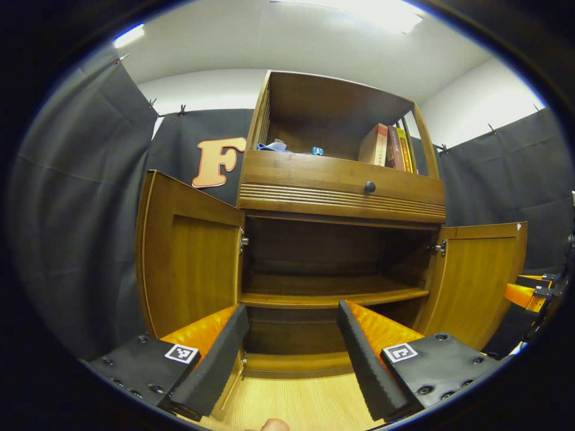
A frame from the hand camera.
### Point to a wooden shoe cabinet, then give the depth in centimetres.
x=339, y=185, 41.2 cm

